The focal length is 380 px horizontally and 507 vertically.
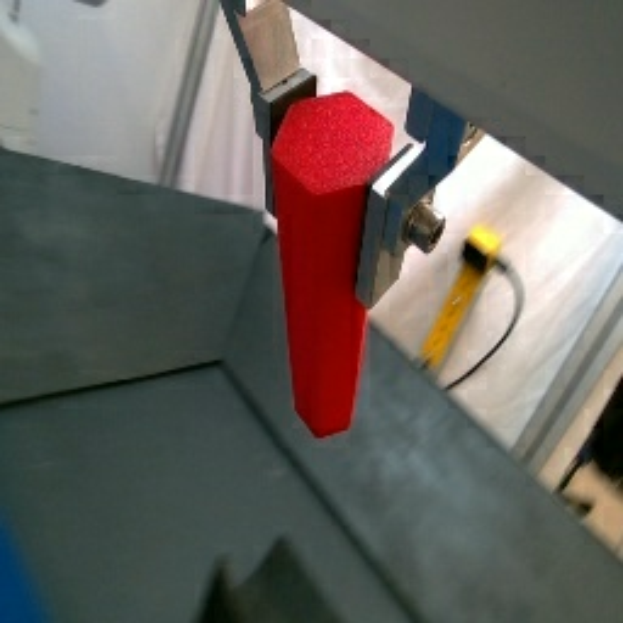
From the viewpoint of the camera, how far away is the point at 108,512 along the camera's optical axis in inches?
14.36

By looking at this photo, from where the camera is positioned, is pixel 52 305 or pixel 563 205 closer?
pixel 52 305

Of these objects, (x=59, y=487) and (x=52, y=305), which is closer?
(x=59, y=487)

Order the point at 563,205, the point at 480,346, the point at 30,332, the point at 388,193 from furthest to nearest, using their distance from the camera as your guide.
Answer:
the point at 480,346 → the point at 563,205 → the point at 30,332 → the point at 388,193

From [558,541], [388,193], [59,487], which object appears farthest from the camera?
[558,541]

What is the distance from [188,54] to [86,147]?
30.2 cm

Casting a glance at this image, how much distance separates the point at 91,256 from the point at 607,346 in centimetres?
67.5

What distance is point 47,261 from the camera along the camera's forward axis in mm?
430

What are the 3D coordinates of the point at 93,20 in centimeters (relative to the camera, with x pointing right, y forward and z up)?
(-45.7, 81.9, 47.8)

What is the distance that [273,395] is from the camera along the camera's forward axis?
1.901 ft

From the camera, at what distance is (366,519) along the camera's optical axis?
489 millimetres

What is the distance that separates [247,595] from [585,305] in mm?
534

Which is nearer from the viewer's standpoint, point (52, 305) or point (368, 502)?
point (52, 305)

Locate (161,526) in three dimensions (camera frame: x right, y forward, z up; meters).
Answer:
(-0.143, 0.380, -0.160)

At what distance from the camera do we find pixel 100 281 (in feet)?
1.559

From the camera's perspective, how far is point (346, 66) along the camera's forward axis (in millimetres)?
737

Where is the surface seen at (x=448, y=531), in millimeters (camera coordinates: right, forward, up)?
(181, 472, -204)

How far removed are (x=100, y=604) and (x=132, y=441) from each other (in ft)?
0.488

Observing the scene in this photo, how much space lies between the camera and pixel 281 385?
1.921 ft

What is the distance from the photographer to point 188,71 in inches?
37.50

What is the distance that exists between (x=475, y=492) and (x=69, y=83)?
3.212 feet

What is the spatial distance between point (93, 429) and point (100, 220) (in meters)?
0.197

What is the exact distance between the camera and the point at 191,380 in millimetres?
565
